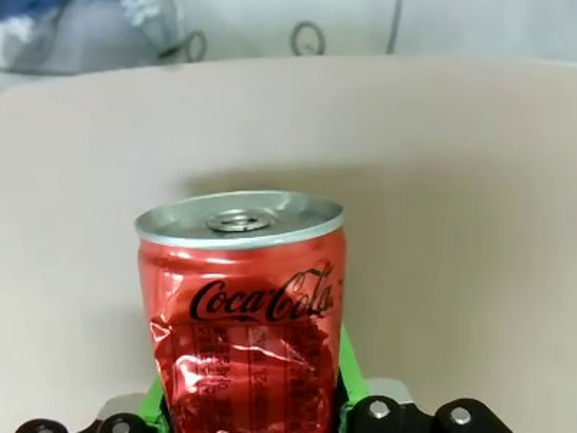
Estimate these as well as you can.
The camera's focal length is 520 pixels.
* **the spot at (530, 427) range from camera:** 163 millimetres
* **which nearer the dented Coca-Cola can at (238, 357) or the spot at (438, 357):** the dented Coca-Cola can at (238, 357)
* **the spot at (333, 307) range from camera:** 116 millimetres
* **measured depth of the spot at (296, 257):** 107 millimetres
